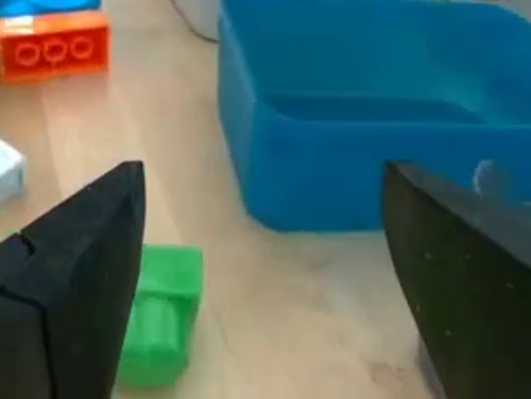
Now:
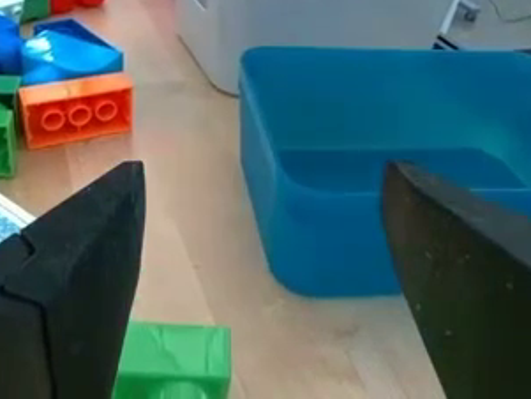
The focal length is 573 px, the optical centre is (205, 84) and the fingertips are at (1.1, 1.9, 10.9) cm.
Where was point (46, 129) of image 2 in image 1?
[20, 63]
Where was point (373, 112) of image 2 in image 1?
[352, 58]
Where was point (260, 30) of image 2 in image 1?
out of view
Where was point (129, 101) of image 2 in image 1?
[106, 40]
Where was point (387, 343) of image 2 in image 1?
[356, 276]
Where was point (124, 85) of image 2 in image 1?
[101, 23]
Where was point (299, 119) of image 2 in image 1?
[279, 62]
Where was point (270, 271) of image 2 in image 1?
[246, 208]
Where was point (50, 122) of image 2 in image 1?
[24, 57]
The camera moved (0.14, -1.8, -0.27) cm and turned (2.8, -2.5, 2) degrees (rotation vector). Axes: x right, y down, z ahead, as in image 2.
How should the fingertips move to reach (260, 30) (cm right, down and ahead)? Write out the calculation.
In image 1: out of view, so can't triangulate
Depth ~ 36.8 cm
Right of the camera = (x - centre x) * depth / focal length = (260 - 205) * 36.8 / 573 = 3.5 cm
Down from the camera = (y - centre y) * depth / focal length = (30 - 84) * 36.8 / 573 = -3.5 cm
From the fingertips = (right, down, depth) - fingertips = (3.5, -3.5, 36.8) - (1.1, 1.9, 10.9) = (2.4, -5.4, 25.9) cm
Between the fingers? no
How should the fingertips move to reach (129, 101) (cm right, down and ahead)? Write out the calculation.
In image 1: (106, 40)
Lens distortion: small
Without the rotation = (106, 40) rotated by (-2.8, 2.5, -2) degrees = (131, 71)
Shift in y = 71 - 101 = -30 px
Pixels from centre = 71 - 84 = -13 px
Depth = (focal length * move down - pixels from centre * move ahead) / shift = (573 * (-1.8) - (-13) * (-0.27)) / (-30) = (-1031.4 - 3.51) / (-30) = -1034.91 / (-30) = 34.5 cm
Right of the camera = (x - centre x) * depth / focal length = (129 - 205) * 34.5 / 573 = -4.6 cm
Down from the camera = (y - centre y) * depth / focal length = (101 - 84) * 34.5 / 573 = 1.0 cm
From the fingertips = (right, down, depth) - fingertips = (-4.6, 1.0, 34.5) - (1.1, 1.9, 10.9) = (-5.7, -0.9, 23.6) cm
Between the fingers? no
